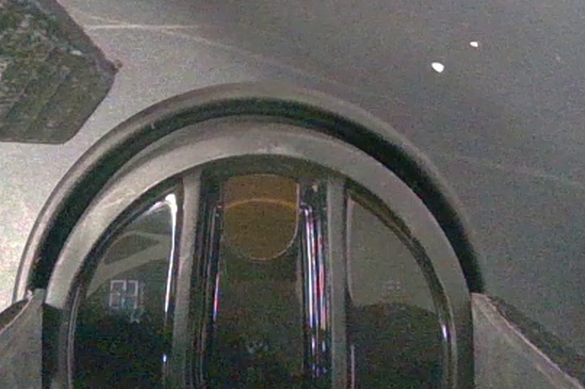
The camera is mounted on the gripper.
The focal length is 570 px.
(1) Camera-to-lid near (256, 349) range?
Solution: 0.092 m.
